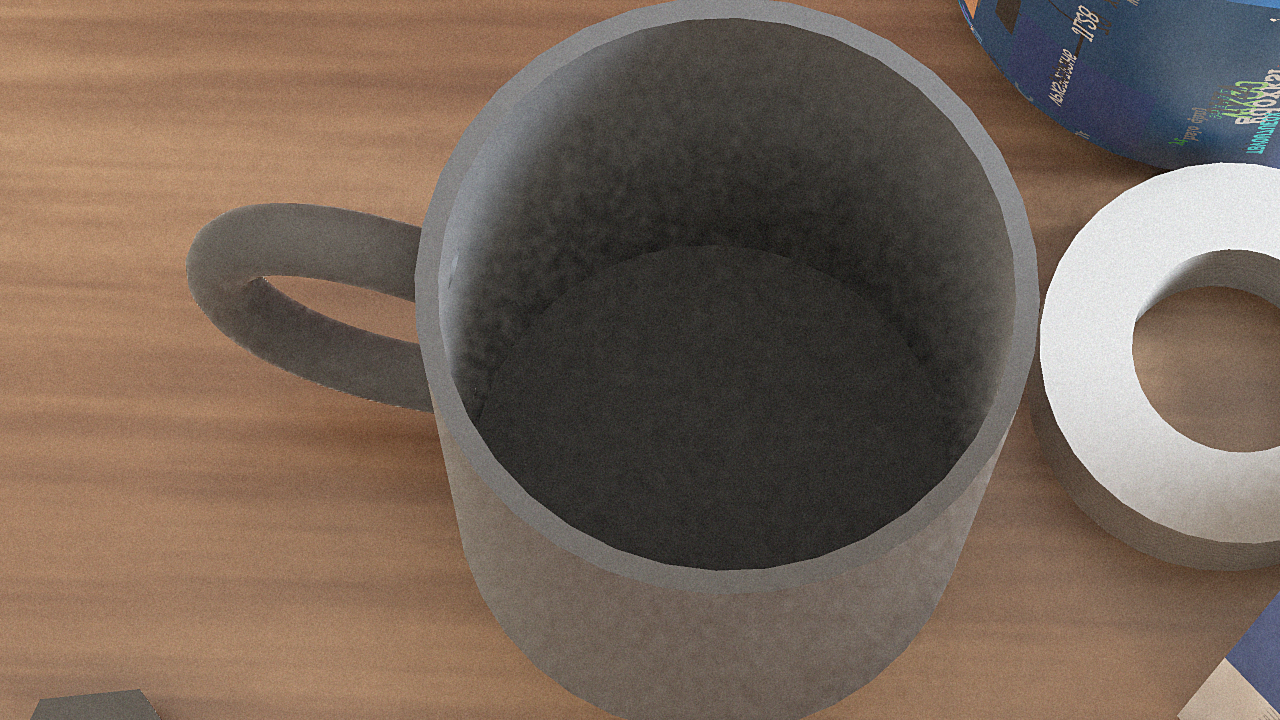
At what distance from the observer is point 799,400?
0.545 meters

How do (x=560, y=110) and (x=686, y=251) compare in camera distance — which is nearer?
(x=560, y=110)

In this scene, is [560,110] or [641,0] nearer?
[560,110]

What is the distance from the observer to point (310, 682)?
53.7 cm

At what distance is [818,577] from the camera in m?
0.439

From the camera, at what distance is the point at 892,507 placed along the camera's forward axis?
54.0 cm

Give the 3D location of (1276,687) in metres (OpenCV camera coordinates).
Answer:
(0.087, 0.045, 0.481)

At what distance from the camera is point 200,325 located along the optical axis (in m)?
0.553

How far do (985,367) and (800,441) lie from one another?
61mm

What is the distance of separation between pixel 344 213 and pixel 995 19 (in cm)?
12.7

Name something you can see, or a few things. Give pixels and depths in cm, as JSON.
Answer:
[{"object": "mug", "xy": [688, 349], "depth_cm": 54.7}]

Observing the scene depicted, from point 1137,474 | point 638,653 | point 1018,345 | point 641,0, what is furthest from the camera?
point 641,0

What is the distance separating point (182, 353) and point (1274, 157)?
173 mm

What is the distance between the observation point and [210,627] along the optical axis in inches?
21.24

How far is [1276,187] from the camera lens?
21.22 inches

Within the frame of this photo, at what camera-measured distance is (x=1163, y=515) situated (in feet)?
1.721

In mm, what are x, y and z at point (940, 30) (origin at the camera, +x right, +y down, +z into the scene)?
(48, -53, 566)

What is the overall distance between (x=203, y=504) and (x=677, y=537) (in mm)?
74
